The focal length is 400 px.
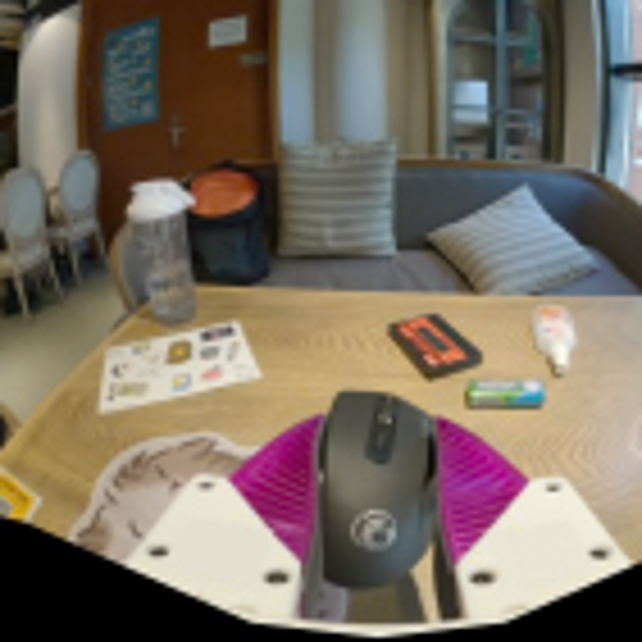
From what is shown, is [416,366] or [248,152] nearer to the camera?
[416,366]

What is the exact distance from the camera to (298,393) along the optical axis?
459 millimetres

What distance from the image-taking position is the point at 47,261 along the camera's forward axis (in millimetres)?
2551

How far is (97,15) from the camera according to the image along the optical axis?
223.7 centimetres

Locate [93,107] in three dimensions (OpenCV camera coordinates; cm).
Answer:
(-211.5, -177.3, 270.4)

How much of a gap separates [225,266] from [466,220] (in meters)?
0.871

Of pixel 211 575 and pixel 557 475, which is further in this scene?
pixel 557 475

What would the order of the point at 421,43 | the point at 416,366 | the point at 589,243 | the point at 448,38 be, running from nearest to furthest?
the point at 416,366
the point at 589,243
the point at 448,38
the point at 421,43

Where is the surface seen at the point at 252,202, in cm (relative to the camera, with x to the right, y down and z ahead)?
(-25.5, -41.9, 138.2)

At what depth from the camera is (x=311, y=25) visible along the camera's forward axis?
2211mm

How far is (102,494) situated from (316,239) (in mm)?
1210

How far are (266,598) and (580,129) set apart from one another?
8.403 feet

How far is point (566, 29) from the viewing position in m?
1.566

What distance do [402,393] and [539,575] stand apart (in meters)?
0.383

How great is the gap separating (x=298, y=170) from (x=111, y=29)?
274.5 cm

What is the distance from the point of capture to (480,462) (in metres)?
0.115

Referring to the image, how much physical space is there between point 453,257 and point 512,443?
103.1 centimetres

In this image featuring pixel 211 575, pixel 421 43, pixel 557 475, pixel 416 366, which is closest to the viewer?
pixel 211 575

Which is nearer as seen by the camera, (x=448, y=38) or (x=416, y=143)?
(x=448, y=38)

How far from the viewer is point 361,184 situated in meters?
1.365

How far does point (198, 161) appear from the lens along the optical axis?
2.906 m

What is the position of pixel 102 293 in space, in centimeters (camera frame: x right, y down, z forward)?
(-170.1, -16.0, 273.5)

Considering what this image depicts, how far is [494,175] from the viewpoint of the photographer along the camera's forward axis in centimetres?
134.5
